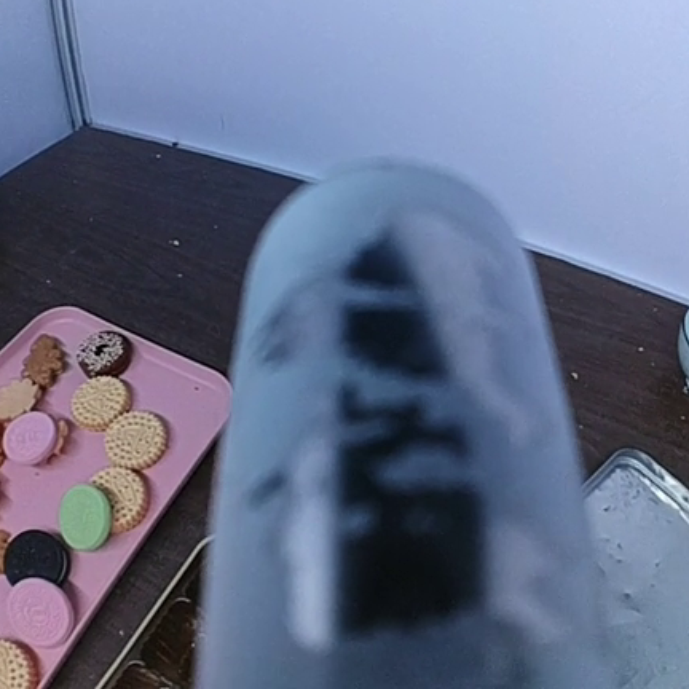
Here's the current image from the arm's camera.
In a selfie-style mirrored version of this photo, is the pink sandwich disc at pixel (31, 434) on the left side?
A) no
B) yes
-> A)
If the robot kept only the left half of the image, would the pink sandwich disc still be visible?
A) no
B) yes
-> B)
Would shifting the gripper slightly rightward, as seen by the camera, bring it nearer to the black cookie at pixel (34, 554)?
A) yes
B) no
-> B)
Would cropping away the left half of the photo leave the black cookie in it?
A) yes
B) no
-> B)
